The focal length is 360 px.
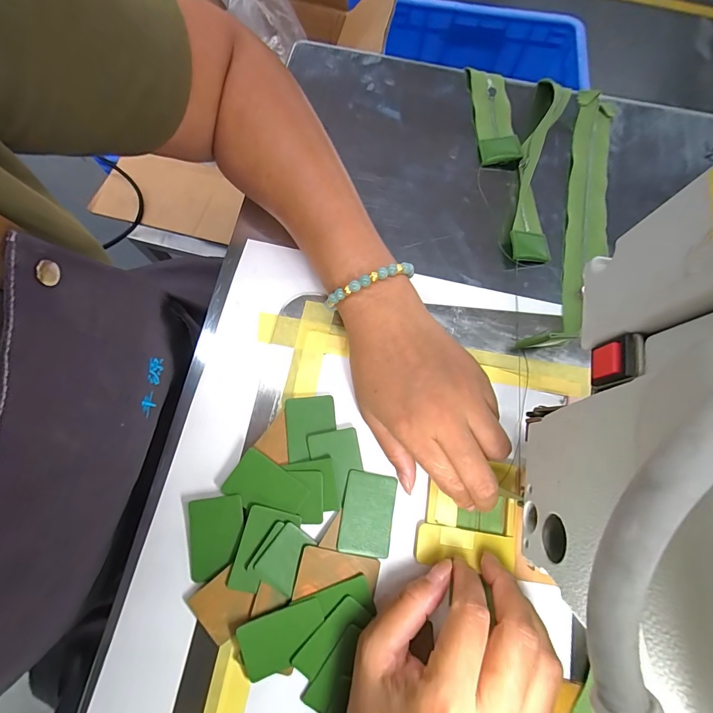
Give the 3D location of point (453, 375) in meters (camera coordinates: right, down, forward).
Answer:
(0.059, 0.012, 0.217)

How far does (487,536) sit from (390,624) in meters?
0.086

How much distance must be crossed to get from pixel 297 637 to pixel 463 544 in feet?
0.392

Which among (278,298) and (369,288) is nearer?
(369,288)

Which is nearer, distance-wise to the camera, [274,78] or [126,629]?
[126,629]

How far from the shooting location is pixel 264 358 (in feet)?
0.902

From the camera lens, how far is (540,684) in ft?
0.559

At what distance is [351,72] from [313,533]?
41.3 cm

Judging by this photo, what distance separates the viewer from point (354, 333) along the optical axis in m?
0.247

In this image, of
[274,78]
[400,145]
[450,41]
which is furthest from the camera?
[450,41]

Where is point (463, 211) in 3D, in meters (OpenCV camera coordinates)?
(0.094, -0.127, 0.316)

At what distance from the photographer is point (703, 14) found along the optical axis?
1.675 m

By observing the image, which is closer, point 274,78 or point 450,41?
point 274,78

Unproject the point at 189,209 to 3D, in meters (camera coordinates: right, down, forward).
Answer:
(-0.229, -0.202, 0.493)

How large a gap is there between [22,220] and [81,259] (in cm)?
2.7

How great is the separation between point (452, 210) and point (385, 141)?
0.312 feet

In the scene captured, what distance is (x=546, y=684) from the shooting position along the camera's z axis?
171 millimetres

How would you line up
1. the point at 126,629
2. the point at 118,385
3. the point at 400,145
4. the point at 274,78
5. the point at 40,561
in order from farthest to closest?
1. the point at 400,145
2. the point at 274,78
3. the point at 126,629
4. the point at 118,385
5. the point at 40,561

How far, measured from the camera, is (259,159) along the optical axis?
0.253 metres

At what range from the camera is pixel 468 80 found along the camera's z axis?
0.352 meters

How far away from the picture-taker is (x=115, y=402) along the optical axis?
20.5cm

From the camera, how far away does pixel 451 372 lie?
0.714 feet

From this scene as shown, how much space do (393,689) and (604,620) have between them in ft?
0.539
